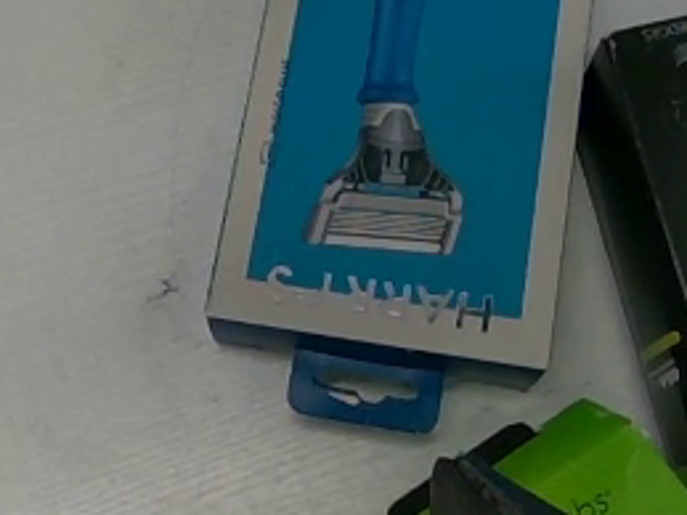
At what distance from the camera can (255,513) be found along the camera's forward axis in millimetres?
357

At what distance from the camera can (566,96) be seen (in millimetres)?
368

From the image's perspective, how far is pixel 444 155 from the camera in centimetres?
36.2

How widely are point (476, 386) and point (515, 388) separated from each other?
0.01 m

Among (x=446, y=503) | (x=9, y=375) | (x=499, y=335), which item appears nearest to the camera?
(x=446, y=503)

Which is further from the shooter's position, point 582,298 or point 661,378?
point 582,298

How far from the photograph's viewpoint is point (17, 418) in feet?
1.20

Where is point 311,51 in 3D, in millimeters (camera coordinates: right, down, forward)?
(-12, -71, 374)

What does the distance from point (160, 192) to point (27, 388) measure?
3.50 inches

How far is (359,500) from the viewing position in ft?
1.18

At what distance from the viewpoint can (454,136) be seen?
0.36 meters

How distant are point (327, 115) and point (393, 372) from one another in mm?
91

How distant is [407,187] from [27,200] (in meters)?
0.14

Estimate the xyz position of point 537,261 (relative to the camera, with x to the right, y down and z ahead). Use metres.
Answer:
(0.061, 0.002, 0.349)

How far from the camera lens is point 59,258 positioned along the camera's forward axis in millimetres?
384

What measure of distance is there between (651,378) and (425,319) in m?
0.08

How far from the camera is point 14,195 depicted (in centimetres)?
39.2

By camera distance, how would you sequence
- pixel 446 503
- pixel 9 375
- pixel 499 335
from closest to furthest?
pixel 446 503, pixel 499 335, pixel 9 375

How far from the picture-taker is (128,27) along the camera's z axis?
0.41 meters

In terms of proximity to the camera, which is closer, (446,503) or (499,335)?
(446,503)

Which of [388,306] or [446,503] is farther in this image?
[388,306]

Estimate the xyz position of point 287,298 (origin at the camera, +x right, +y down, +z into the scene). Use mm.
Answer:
(-19, 14, 345)

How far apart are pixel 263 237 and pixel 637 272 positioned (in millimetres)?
121
